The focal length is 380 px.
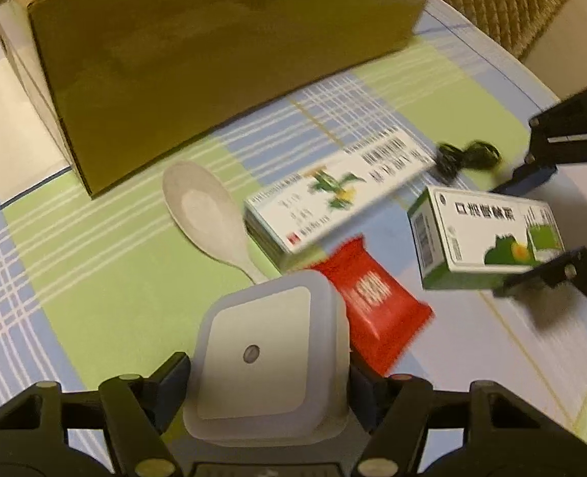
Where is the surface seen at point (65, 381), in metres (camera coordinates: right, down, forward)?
(-0.111, 0.068, 0.151)

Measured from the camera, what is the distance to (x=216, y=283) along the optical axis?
0.195 metres

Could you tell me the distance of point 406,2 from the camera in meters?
0.271

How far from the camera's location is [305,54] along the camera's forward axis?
0.798ft

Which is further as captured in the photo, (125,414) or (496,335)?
(496,335)

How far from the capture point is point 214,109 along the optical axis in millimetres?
224

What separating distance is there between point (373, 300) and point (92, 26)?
6.92 inches

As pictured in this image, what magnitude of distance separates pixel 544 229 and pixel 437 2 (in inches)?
16.27

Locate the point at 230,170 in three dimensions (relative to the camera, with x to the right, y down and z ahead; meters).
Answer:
(-0.039, -0.042, 0.233)

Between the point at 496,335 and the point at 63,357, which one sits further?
the point at 496,335

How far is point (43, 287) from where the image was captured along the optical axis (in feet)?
0.560

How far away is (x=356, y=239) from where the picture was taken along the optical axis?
202 mm

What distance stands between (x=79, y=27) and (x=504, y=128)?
0.364 m

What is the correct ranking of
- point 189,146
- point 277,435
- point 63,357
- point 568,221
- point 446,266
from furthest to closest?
1. point 568,221
2. point 189,146
3. point 446,266
4. point 63,357
5. point 277,435

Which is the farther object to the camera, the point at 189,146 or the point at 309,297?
the point at 189,146

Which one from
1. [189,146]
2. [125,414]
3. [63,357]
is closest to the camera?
[125,414]

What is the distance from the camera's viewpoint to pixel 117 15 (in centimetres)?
12.2

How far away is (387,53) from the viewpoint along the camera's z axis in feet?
1.115

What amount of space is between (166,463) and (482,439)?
0.203 ft

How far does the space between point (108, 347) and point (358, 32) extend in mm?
277

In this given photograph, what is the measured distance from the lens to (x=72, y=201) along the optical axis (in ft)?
0.650

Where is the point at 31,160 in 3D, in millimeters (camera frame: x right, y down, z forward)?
(-171, -55, 204)

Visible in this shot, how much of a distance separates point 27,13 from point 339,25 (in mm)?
206
